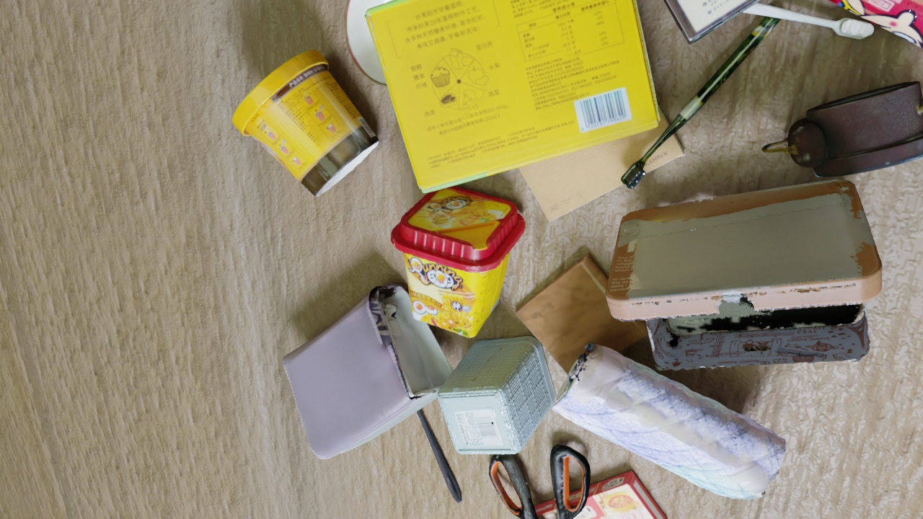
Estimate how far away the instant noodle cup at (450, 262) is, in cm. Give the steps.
Edges: (473, 190), (424, 322)
True size ~ 14.7 cm
Apparent size = sqrt((473 - 424)**2 + (322 - 190)**2) = 141 px
Focal length ~ 660 px
Distance = focal length * true size / apparent size = 660 * 14.7 / 141 = 68.8 cm
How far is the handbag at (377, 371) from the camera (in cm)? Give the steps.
Edges: (298, 411), (431, 329)
True size ~ 18.9 cm
Apparent size = sqrt((431 - 298)**2 + (411 - 329)**2) = 156 px
Distance = focal length * true size / apparent size = 660 * 18.9 / 156 = 80.0 cm
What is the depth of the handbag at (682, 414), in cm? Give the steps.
Edges: (569, 374), (774, 477)
True size ~ 22.0 cm
Apparent size = sqrt((774 - 569)**2 + (477 - 374)**2) = 229 px
Distance = focal length * true size / apparent size = 660 * 22.0 / 229 = 63.4 cm
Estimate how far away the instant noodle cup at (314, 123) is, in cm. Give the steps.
Edges: (263, 78), (354, 168)
True size ~ 13.6 cm
Apparent size = sqrt((354 - 263)**2 + (168 - 78)**2) = 128 px
Distance = focal length * true size / apparent size = 660 * 13.6 / 128 = 70.1 cm
